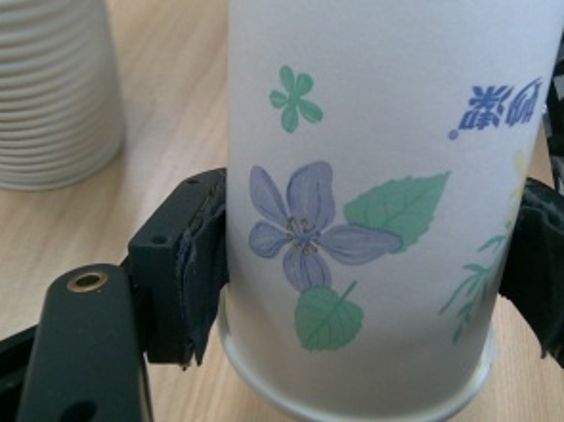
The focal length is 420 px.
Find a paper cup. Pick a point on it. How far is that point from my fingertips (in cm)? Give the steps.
Where the fingertips would meet: pixel (352, 200), depth ~ 11.2 cm
Paper cup: pixel (392, 56), depth ~ 5.5 cm
Forward = object depth - fingertip depth = 5.5 - 11.2 = -5.7 cm
Right of the fingertips ~ 0.0 cm
Down from the fingertips ~ -2.0 cm
Distance = sqrt(forward**2 + right**2 + down**2) = sqrt((-5.7)**2 + 0.0**2 + (-2.0)**2) = 6.0 cm
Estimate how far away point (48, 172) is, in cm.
17.6
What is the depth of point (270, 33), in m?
0.060
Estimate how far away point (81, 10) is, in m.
0.135
